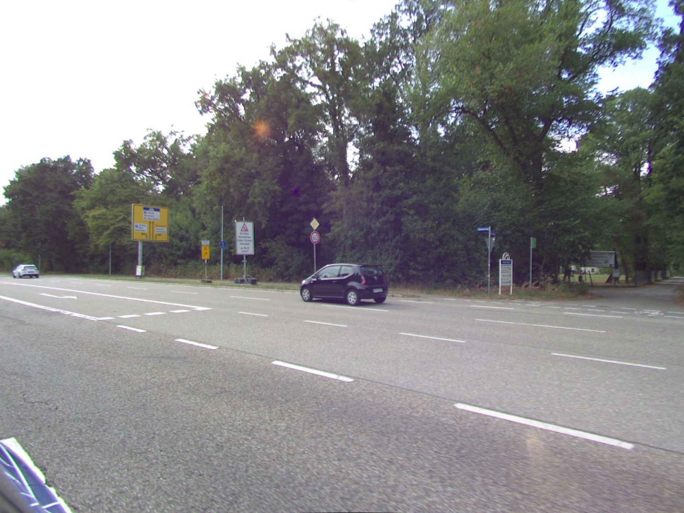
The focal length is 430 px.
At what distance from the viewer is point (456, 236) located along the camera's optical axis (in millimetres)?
22493

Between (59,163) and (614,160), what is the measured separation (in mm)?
82058

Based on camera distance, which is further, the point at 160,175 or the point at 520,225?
the point at 160,175

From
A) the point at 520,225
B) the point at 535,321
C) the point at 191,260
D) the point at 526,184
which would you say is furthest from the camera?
the point at 191,260

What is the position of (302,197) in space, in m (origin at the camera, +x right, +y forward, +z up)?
(-3.16, 34.24, 4.57)

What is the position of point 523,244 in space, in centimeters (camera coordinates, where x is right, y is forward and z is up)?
(1036, 2392, 68)

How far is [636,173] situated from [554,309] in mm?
54298

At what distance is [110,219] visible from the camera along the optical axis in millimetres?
50259

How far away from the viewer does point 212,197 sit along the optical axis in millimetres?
38599

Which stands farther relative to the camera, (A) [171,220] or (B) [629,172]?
(B) [629,172]

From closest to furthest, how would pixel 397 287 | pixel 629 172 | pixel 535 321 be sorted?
1. pixel 535 321
2. pixel 397 287
3. pixel 629 172

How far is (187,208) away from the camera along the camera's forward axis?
163ft

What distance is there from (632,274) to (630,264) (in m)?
4.64

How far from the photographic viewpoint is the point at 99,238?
51789mm

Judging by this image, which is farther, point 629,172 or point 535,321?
point 629,172

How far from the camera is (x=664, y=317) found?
11448mm

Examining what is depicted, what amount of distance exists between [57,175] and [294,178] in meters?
51.1

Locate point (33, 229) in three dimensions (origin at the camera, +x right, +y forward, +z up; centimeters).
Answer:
(-4739, 6700, 404)

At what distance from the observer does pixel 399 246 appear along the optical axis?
2379 cm

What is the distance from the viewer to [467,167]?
3572 centimetres

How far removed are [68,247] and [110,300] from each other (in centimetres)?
7362

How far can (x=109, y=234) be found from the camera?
49388 millimetres

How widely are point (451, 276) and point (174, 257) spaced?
99.8 feet
